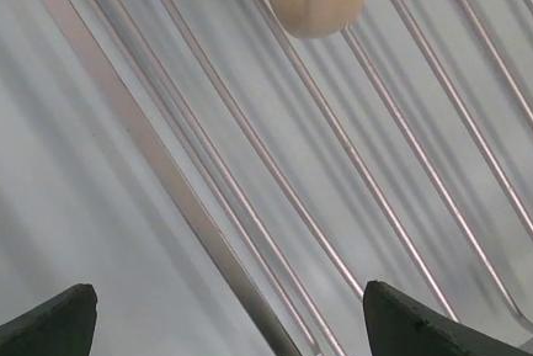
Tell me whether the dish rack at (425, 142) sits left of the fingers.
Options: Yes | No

No

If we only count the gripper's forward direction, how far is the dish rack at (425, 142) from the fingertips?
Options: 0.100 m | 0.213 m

0.100 m

